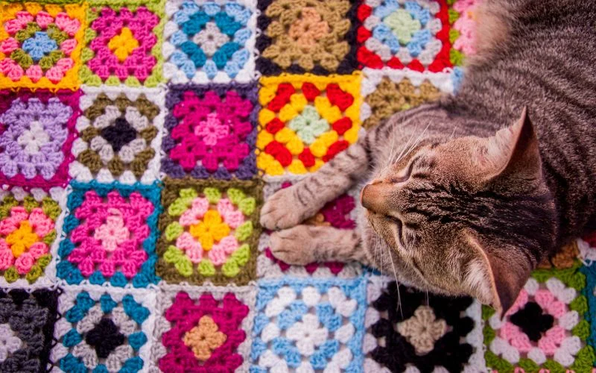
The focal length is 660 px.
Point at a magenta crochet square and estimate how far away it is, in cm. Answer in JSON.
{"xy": [211, 131], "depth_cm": 49.7}
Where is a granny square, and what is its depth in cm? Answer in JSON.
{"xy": [209, 230], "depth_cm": 48.8}
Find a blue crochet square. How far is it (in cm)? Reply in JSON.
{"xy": [110, 234], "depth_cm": 48.4}
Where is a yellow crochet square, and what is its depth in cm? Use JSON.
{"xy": [306, 121], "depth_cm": 50.3}
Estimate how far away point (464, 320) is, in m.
0.473
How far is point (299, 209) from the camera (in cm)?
47.3
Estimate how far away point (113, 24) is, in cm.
50.9
